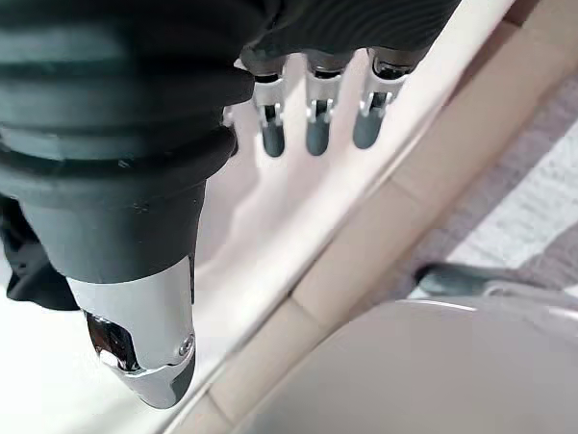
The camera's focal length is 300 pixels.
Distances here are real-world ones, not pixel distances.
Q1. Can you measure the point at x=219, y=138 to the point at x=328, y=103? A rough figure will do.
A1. Measured point to point, the point at x=219, y=138 and the point at x=328, y=103 are 114 mm apart.

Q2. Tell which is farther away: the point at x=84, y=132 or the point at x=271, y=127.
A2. Comparing how far the point at x=84, y=132 and the point at x=271, y=127 are from the camera, the farther is the point at x=271, y=127.

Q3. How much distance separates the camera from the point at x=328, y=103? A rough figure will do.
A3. The point at x=328, y=103 is at a depth of 162 mm.

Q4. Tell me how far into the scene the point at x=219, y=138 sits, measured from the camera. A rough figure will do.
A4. The point at x=219, y=138 has a depth from the camera of 62 mm.

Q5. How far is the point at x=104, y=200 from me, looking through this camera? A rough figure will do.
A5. In camera coordinates, the point at x=104, y=200 has a depth of 48 mm.

